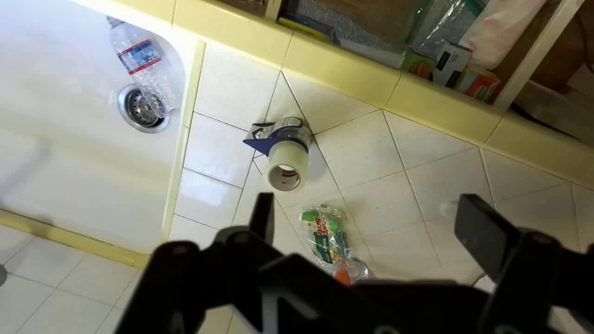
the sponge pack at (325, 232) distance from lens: 0.578 metres.
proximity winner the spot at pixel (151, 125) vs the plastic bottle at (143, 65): The plastic bottle at (143, 65).
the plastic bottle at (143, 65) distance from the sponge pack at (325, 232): 0.450 metres.
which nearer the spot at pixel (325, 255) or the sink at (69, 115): The spot at pixel (325, 255).
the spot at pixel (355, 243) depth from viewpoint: 0.618 metres.
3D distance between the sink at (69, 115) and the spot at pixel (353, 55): 0.669 metres.
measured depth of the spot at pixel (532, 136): 0.469 metres.
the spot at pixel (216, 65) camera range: 0.485 metres.
